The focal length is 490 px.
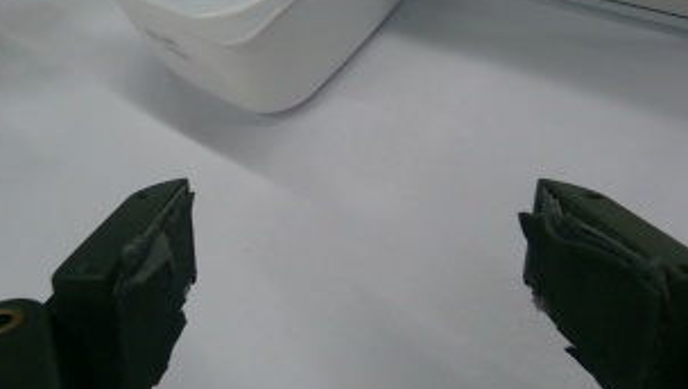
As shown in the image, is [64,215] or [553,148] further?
[64,215]

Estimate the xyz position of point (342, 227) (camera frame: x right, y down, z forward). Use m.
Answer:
(-0.001, 0.012, 0.189)

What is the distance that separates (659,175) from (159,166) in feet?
0.658

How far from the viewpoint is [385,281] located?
0.175m

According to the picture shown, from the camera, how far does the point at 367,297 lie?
173 mm

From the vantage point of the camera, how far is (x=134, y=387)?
0.070 m

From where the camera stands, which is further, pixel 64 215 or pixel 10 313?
pixel 64 215

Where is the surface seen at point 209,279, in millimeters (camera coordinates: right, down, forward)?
(-52, 33, 189)

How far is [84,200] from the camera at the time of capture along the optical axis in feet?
0.726

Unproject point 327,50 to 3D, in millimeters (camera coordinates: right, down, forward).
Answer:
(-7, -61, 207)

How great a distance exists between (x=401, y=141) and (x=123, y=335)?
151 mm

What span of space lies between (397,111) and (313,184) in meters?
0.048

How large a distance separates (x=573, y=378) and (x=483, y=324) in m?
0.029

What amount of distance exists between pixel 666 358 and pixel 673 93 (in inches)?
6.09

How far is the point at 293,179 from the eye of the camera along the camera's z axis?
8.02 inches

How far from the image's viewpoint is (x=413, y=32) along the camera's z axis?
231 millimetres

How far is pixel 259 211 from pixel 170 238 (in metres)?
0.114

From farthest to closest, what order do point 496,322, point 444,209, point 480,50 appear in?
1. point 480,50
2. point 444,209
3. point 496,322

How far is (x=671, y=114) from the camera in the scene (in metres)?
0.185

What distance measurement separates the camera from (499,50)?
21.5 centimetres

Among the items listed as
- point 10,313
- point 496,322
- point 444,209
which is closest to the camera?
point 10,313

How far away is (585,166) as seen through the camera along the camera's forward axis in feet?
0.595

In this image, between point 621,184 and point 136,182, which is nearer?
point 621,184
